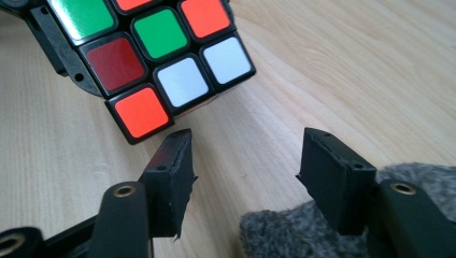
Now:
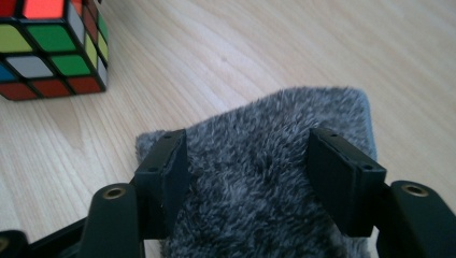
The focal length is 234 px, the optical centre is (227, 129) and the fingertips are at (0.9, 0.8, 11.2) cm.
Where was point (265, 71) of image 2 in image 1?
[376, 148]
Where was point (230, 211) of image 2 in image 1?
out of view
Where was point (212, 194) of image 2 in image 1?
out of view
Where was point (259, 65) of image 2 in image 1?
[370, 140]
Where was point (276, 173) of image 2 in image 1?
out of view
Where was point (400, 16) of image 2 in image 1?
out of view
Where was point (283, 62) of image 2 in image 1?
[395, 139]
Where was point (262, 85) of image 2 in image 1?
[375, 162]
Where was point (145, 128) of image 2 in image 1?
[256, 198]
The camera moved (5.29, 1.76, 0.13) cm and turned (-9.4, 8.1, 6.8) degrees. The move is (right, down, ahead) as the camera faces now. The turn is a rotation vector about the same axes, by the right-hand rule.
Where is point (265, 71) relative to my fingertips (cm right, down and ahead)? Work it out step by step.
Same point in image 1: (376, 148)
Lens distortion: small
Corrected for the turn = (376, 148) rotated by (9.4, -8.1, -6.8) degrees = (333, 95)
Shift in x = 333 − 265 = 68 px
Pixels from centre = 333 − 227 = 106 px
Depth = (focal length × move right − pixels from centre × move ahead) ÷ shift = (234 × 5.29 − 106 × 0.13) ÷ 68 = (1237.86 − 13.78) ÷ 68 = 1224.08 ÷ 68 = 18.0 cm
Right of the camera = (x − centre x) × depth ÷ focal length = (265 − 227) × 18.0 ÷ 234 = 2.9 cm
Down from the camera = (y − centre y) × depth ÷ focal length = (71 − 129) × 18.0 ÷ 234 = -4.5 cm
From the fingertips = (right, down, depth) − fingertips = (2.9, -4.5, 18.0) − (0.9, 0.8, 11.2) = (2.0, -5.3, 6.8) cm
Between the fingers? no
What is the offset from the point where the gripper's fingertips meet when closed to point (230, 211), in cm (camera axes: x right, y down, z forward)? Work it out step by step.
Same point in image 1: out of view, so can't triangulate
Estimated depth ≈ 9.8 cm
Right of the camera = (x − centre x) × depth ÷ focal length = (230 − 227) × 9.8 ÷ 234 = 0.1 cm
Down from the camera = (y − centre y) × depth ÷ focal length = (211 − 129) × 9.8 ÷ 234 = 3.4 cm
From the fingertips = (right, down, depth) − fingertips = (0.1, 3.4, 9.8) − (0.9, 0.8, 11.2) = (-0.8, 2.6, -1.4) cm
Between the fingers? no
